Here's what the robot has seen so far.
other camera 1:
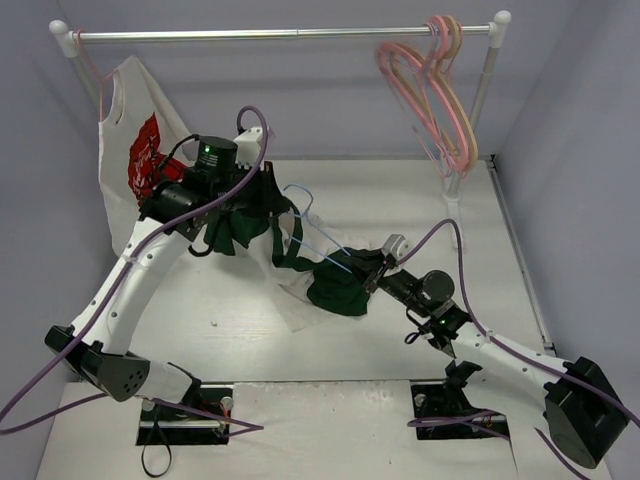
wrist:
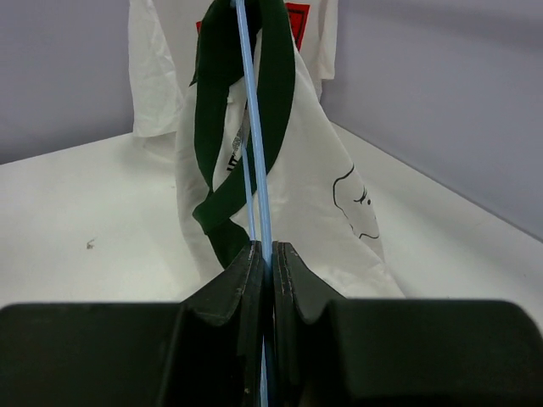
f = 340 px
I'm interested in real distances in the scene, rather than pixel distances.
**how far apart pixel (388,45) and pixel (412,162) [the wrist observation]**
about 23.5 cm

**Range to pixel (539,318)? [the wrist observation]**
about 40.3 cm

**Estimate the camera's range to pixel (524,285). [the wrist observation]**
about 44.1 cm

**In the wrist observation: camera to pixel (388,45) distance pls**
about 64.3 cm

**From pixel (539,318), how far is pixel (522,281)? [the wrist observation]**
about 5.6 cm

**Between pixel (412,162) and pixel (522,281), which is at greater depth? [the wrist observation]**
pixel (412,162)

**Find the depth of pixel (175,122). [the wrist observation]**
about 54.7 cm

